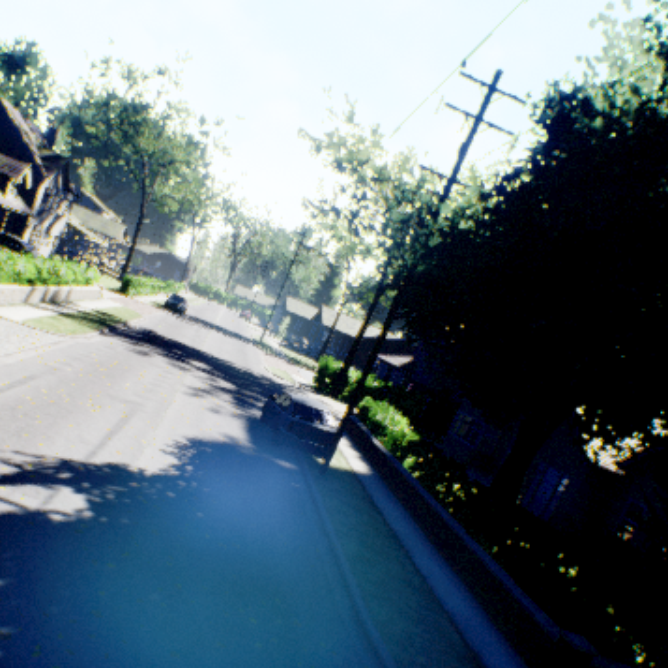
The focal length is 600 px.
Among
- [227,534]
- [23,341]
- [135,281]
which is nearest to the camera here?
[227,534]

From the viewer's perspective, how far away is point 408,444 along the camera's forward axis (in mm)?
21510

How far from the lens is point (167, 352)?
29227 mm

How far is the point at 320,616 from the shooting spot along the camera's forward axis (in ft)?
29.5

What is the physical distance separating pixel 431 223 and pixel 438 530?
7965 mm

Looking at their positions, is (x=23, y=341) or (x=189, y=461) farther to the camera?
(x=23, y=341)

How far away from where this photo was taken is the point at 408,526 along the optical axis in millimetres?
16071

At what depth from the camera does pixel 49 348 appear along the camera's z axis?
1878 cm

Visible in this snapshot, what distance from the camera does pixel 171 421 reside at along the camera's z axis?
16.5 meters

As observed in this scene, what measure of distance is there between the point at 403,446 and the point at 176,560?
1403 centimetres

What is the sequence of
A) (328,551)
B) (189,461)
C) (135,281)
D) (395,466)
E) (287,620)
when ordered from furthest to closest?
1. (135,281)
2. (395,466)
3. (189,461)
4. (328,551)
5. (287,620)

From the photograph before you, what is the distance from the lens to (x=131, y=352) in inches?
983

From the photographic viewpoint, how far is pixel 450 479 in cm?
1900

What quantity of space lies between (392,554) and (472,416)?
83.6 feet

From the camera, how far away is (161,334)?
35.9m

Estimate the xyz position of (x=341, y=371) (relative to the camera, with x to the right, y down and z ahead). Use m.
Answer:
(0.35, 2.73, 41.03)

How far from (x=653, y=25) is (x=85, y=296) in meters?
31.2

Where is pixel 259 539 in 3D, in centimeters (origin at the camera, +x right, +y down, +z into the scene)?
(-142, 392, 1089)

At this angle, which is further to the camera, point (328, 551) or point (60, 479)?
point (328, 551)

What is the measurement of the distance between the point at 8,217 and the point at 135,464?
4477 centimetres

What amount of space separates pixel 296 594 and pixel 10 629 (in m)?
4.86

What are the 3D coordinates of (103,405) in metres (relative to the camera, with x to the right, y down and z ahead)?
(-6.13, 1.92, 15.15)

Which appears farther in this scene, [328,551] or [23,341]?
[23,341]
